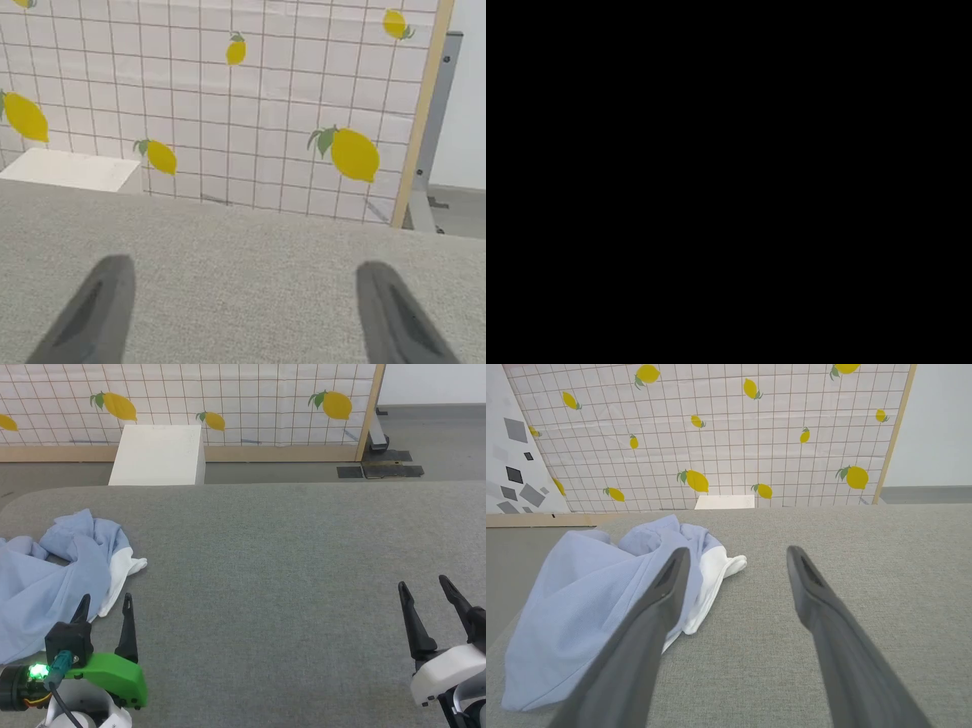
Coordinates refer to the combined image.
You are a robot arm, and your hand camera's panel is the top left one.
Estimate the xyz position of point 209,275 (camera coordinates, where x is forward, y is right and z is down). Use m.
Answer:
(0.359, -0.021, 0.061)

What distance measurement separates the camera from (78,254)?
372 millimetres

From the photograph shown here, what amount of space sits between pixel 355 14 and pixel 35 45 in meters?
0.49

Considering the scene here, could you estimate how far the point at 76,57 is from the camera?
0.88 m

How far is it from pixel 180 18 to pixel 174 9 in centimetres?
1.5

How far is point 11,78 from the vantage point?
0.93 metres

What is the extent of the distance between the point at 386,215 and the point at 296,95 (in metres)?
0.24

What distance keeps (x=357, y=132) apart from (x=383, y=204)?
12.8cm

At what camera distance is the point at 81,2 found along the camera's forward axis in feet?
2.77

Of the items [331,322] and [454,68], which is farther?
[454,68]

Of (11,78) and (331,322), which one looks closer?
(331,322)

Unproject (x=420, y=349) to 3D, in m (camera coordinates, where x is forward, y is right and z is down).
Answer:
(0.086, 0.027, 0.026)

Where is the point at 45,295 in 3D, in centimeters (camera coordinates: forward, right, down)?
(33.2, -11.9, 6.9)

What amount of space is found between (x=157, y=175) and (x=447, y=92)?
50.5 cm

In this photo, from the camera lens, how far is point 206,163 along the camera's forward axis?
0.93 meters

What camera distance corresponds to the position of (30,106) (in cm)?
94.2

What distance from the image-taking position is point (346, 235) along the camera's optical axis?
41.5 centimetres

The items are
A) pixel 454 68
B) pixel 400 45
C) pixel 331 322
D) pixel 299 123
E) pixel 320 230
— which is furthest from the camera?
pixel 454 68

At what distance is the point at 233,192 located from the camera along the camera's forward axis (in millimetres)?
928

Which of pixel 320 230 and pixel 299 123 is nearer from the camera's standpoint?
pixel 320 230

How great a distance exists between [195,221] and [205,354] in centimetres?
13.9

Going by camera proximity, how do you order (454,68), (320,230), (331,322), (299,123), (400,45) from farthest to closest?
(454,68) > (299,123) > (400,45) > (320,230) > (331,322)

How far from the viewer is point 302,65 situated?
82.2 cm
